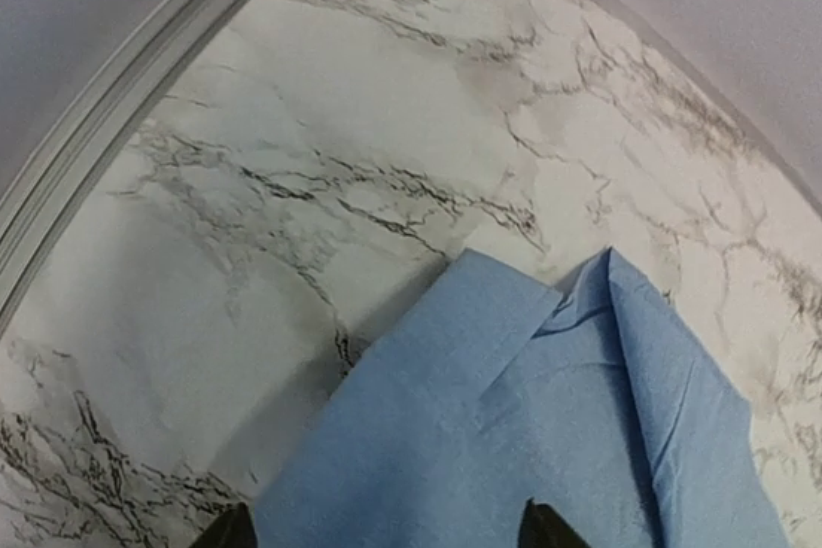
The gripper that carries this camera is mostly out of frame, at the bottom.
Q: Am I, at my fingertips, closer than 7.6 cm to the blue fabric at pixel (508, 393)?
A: Nope.
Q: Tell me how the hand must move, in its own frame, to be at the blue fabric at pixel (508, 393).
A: Right: 4.6 cm, down: 2.9 cm, forward: 8.3 cm.
